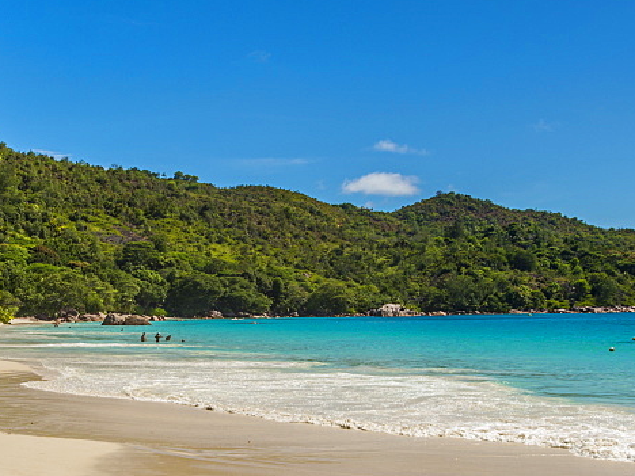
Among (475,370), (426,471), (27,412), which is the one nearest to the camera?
(426,471)

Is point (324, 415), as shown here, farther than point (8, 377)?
No

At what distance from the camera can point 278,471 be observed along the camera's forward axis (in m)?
11.9

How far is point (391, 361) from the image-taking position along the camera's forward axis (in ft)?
146

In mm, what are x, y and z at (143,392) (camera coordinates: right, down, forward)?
(-5434, 4823, 25421)

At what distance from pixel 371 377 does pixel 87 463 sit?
845 inches

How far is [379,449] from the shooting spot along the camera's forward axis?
14.3 metres

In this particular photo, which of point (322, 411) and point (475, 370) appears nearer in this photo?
point (322, 411)

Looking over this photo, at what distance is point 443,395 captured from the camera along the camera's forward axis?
994 inches

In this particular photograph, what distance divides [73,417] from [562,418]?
11372 millimetres

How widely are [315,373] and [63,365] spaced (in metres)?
13.2

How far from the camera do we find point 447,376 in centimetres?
3396

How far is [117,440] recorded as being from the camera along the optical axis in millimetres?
15106

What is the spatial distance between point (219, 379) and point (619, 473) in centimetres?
2072

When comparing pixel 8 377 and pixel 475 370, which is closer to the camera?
pixel 8 377

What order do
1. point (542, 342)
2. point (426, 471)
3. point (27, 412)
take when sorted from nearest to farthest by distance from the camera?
point (426, 471) → point (27, 412) → point (542, 342)

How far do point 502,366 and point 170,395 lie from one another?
68.5 feet

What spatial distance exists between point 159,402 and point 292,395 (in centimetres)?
426

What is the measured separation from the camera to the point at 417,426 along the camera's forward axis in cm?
1770

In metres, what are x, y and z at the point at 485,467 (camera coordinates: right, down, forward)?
(2.55, 3.51, 12.58)

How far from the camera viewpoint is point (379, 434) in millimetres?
16421

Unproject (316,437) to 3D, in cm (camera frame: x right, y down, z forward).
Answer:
(-2, 386, 1586)

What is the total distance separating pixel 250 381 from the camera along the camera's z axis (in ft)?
98.6
